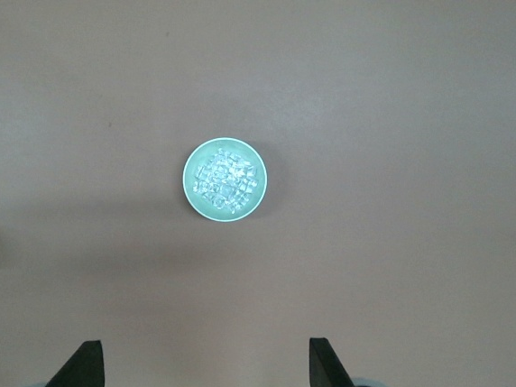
Distance from the jaw tips to the pale green bowl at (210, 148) along the approach axis? Give it in inches. No need to be exact. 17
End effector frame, image vertical: up or down toward the pale green bowl? up
